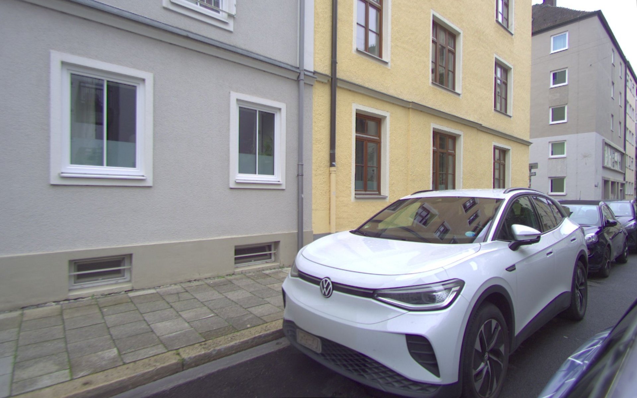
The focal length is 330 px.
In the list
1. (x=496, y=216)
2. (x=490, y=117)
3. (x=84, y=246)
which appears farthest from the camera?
(x=490, y=117)

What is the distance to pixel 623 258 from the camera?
25.9 feet

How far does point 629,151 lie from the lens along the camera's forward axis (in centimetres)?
3274

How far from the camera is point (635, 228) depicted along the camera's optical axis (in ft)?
29.7

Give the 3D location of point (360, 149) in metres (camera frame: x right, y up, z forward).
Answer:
(1.20, 1.16, 8.68)

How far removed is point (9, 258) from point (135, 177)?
1625mm

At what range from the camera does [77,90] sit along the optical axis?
4699mm

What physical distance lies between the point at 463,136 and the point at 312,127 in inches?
255

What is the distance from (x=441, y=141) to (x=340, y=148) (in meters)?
5.50

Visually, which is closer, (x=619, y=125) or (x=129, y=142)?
(x=129, y=142)

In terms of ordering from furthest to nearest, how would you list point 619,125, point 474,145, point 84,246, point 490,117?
1. point 619,125
2. point 490,117
3. point 474,145
4. point 84,246

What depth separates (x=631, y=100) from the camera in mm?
34620

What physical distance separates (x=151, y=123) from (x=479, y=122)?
414 inches

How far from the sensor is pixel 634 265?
24.0 feet

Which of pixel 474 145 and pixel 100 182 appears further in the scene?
pixel 474 145

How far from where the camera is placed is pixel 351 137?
24.7ft

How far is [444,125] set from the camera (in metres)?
10.1

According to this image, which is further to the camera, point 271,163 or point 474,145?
point 474,145

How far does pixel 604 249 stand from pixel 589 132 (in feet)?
79.9

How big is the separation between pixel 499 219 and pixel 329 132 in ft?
15.3

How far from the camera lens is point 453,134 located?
10.8 metres

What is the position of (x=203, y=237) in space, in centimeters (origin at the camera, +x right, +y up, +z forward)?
(-180, -66, 535)

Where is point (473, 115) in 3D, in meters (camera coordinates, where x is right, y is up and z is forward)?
(5.57, 2.69, 11.47)
